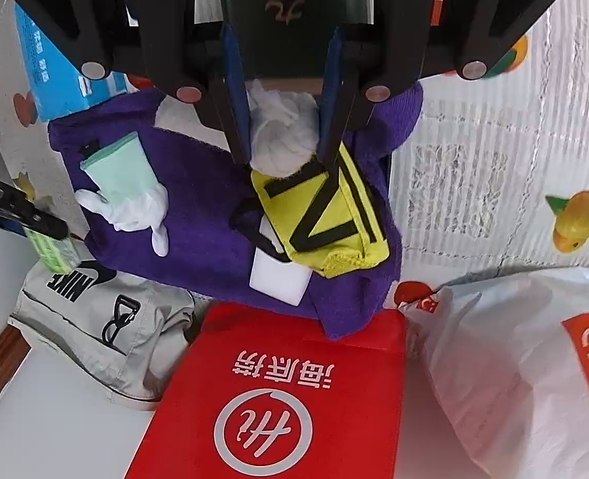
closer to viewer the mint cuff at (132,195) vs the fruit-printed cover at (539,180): the fruit-printed cover
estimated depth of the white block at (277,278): 0.272 m
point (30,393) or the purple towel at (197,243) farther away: point (30,393)
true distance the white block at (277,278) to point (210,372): 0.122 m
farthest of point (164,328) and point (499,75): point (164,328)
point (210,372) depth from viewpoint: 0.291 m
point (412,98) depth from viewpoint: 0.170 m
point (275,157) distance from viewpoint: 0.116 m
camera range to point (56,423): 0.357 m
